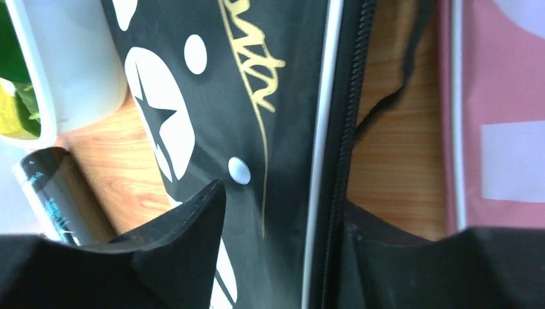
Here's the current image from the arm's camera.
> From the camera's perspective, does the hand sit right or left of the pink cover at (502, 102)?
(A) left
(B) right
A
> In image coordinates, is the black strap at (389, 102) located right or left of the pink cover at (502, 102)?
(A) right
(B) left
B
